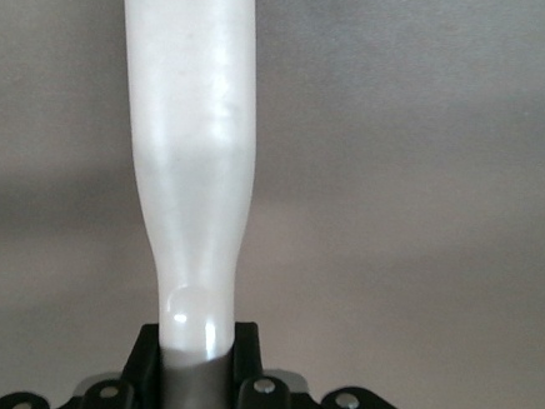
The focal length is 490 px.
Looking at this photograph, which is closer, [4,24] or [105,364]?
[4,24]

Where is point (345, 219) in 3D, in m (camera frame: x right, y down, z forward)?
(0.035, 0.007, 0.240)

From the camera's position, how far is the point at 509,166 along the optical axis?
9.49 inches

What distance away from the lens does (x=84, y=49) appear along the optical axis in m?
0.214

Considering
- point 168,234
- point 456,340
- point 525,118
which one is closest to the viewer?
point 168,234

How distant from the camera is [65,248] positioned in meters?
0.234

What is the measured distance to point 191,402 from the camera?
0.140 m

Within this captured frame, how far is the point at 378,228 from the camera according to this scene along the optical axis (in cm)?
24.2

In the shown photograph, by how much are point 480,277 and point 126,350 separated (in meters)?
0.182

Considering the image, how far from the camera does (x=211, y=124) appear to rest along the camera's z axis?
13.4 centimetres

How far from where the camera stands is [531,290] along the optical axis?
0.839ft

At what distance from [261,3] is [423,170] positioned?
0.110m

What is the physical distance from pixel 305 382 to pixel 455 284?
0.089 metres

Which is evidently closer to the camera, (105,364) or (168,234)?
(168,234)

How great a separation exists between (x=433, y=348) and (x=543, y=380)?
61mm

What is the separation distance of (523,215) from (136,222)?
0.189 meters

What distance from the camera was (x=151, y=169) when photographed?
0.136 meters

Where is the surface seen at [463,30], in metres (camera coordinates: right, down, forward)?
(0.088, -0.080, 0.225)

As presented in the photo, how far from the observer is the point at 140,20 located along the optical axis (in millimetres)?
130

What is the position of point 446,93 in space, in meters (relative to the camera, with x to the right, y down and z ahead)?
(0.081, -0.052, 0.231)

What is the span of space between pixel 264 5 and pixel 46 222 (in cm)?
14.7

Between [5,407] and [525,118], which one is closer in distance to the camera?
[5,407]

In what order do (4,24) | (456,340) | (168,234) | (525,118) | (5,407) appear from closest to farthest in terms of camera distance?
(5,407) → (168,234) → (4,24) → (525,118) → (456,340)
